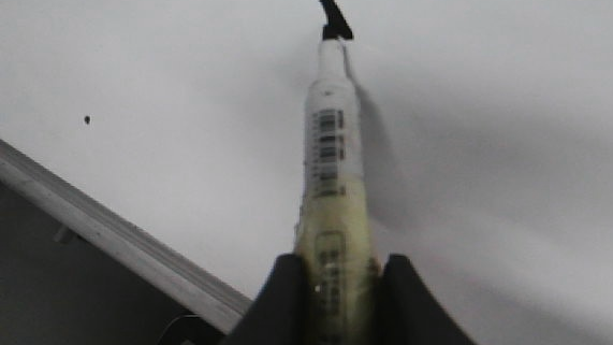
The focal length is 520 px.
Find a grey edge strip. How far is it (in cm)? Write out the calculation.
Pixel: (158, 263)
Opposite edges: (105, 252), (126, 220)
Size in pixels = √((126 - 105)² + (252 - 220)²) = 38 px
True size ≈ 1.7 cm
Distance = focal length × true size / size in pixels = 520 × 1.7 / 38 = 23.3 cm
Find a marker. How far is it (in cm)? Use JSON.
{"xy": [333, 233], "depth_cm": 10.6}
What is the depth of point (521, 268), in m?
0.154
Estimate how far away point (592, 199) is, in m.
0.138
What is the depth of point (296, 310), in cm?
9.0
